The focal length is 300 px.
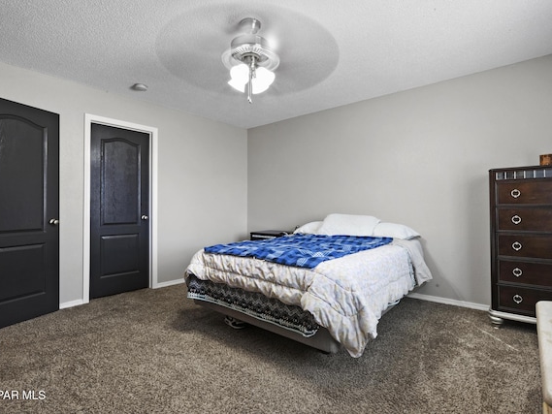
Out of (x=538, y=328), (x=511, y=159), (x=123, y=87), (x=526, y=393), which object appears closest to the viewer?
(x=538, y=328)

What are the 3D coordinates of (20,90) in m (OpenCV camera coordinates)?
(-2.51, -1.15, 3.10)

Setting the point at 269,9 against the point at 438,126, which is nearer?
the point at 269,9

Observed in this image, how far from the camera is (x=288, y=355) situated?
215 cm

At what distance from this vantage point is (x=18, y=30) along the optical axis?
2.45 meters

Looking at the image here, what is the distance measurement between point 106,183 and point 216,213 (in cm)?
164

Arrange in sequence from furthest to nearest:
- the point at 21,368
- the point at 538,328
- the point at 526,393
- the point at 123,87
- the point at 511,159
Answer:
the point at 123,87
the point at 511,159
the point at 21,368
the point at 526,393
the point at 538,328

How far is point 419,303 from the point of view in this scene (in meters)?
3.27

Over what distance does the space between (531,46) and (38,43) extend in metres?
4.22

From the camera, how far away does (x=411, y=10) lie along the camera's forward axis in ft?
6.94

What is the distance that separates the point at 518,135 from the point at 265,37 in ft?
8.42

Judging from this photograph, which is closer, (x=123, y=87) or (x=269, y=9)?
(x=269, y=9)

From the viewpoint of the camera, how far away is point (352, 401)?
5.32ft

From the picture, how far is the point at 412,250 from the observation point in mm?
2942

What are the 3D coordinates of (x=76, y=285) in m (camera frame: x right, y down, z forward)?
(-2.21, 0.87, 3.45)

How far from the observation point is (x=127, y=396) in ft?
5.65

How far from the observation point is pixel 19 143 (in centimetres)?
295

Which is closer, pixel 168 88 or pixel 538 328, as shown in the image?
pixel 538 328

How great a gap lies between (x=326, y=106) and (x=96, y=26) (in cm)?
272

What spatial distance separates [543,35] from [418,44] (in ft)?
3.22

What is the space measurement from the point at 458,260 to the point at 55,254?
4254mm

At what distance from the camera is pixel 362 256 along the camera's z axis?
7.45ft

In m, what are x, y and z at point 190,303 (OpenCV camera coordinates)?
(-0.94, 1.07, 3.39)
